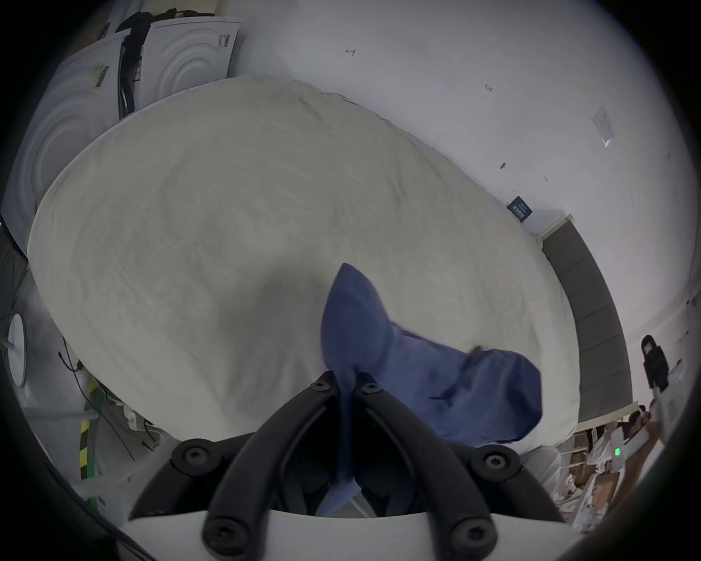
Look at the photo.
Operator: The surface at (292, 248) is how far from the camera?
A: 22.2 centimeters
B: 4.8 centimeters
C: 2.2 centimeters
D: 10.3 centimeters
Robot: A
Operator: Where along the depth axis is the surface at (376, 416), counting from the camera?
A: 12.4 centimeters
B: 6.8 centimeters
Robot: B
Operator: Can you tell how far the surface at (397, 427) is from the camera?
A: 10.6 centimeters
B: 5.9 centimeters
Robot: B
